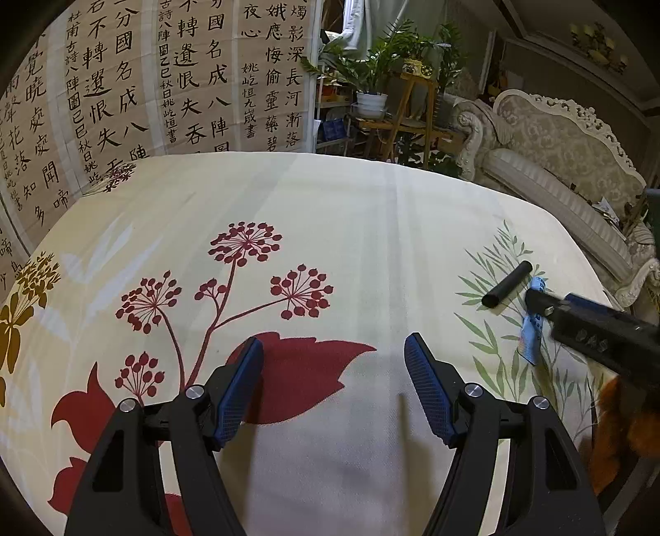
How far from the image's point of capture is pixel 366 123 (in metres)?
1.03

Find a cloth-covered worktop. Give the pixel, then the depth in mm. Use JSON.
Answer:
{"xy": [330, 198], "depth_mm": 241}

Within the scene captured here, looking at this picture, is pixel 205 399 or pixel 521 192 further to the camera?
pixel 521 192

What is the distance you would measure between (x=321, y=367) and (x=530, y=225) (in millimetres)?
330

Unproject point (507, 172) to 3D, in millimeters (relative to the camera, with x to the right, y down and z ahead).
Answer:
(1062, -640, 1179)

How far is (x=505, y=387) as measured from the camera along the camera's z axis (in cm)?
12.1

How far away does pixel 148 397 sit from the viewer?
10.0 centimetres

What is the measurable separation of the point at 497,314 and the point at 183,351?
21.3 centimetres

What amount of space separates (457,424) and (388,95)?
4.546ft

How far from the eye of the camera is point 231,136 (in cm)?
76.7

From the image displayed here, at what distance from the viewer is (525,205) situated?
1.011 ft

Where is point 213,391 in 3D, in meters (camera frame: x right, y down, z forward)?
(-0.043, 0.041, 0.076)

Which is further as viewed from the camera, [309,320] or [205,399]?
[309,320]

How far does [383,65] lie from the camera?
87.3cm

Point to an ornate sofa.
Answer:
(557, 153)

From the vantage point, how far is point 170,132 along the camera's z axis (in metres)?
0.60

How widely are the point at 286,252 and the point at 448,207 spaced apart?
0.19 metres

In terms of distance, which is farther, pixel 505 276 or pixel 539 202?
pixel 539 202

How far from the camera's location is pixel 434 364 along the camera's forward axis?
91mm
